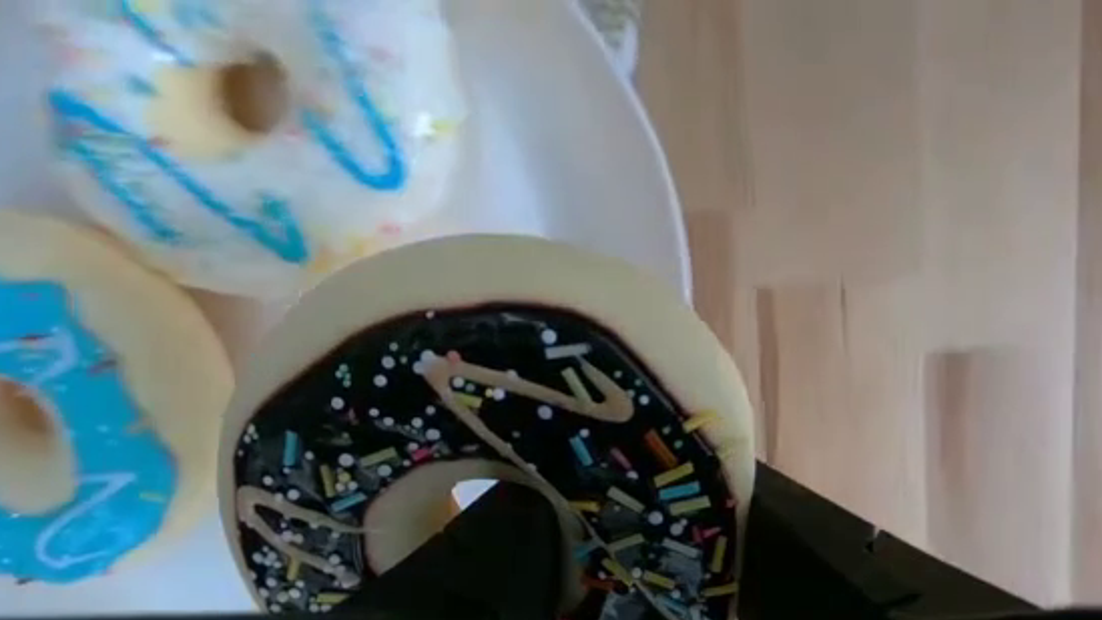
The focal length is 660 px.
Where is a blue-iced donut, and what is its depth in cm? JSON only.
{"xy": [61, 324], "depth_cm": 11.9}
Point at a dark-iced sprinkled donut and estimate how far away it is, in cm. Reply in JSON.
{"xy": [502, 382], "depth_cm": 7.5}
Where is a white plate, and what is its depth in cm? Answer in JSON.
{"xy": [565, 179], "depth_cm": 15.4}
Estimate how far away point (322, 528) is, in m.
0.086
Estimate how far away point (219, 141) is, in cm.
12.2
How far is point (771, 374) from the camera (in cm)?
17.5
